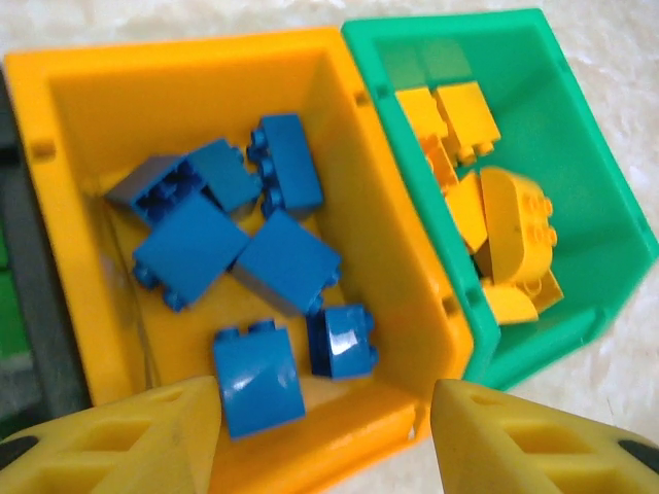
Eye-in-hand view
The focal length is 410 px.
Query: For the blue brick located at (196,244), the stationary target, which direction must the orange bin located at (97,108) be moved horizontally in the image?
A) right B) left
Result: A
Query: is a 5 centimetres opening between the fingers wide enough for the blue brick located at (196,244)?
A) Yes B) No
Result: A
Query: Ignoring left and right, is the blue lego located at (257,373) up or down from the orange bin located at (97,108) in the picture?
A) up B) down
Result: B
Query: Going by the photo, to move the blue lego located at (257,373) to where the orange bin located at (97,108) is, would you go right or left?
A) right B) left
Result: B
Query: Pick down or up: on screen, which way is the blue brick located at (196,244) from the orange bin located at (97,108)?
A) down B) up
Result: A
